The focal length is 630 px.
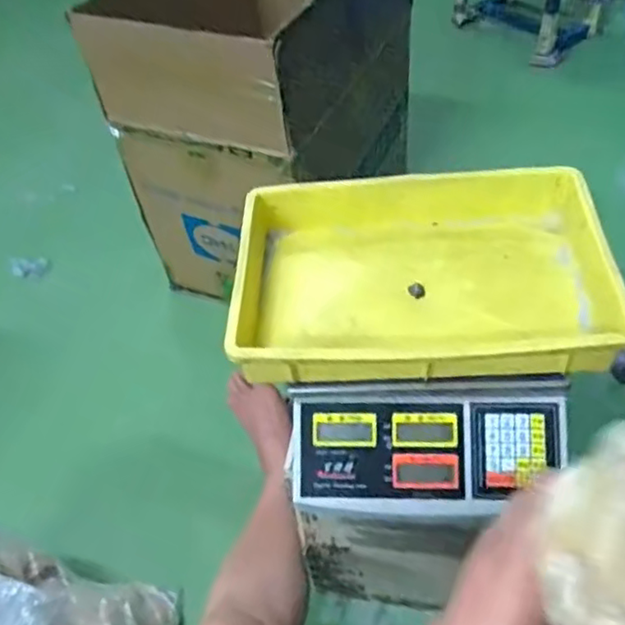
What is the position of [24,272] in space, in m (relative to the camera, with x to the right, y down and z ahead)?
(-0.671, -0.093, 1.491)

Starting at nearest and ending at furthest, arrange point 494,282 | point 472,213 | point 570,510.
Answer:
point 570,510, point 494,282, point 472,213

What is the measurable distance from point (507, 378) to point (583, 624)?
1.021 feet

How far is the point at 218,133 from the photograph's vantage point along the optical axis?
4.465 ft

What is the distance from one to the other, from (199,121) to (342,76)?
38.0cm

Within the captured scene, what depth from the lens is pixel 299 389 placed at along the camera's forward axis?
0.616 meters

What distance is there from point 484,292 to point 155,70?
32.35 inches

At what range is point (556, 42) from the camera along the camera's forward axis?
1.837 m

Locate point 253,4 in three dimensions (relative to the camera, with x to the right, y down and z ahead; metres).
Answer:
(-0.125, -0.652, 1.366)

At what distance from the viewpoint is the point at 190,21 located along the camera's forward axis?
4.081ft

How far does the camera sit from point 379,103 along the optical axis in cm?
120.2

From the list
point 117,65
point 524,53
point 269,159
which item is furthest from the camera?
point 524,53

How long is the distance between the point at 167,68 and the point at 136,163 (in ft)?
0.643

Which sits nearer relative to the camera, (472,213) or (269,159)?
(472,213)

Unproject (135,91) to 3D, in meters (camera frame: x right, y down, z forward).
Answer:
(-0.320, -0.400, 1.168)

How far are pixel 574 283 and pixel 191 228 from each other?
77.8cm

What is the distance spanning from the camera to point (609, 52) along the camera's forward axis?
1.976 meters

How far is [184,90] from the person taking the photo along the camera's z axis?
1255 millimetres

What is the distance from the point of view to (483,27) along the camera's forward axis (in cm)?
209.4

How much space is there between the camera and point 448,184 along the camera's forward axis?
0.720 meters

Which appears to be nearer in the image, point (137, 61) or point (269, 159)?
point (269, 159)

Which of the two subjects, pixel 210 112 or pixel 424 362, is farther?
pixel 210 112

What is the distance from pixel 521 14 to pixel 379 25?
120.2 centimetres
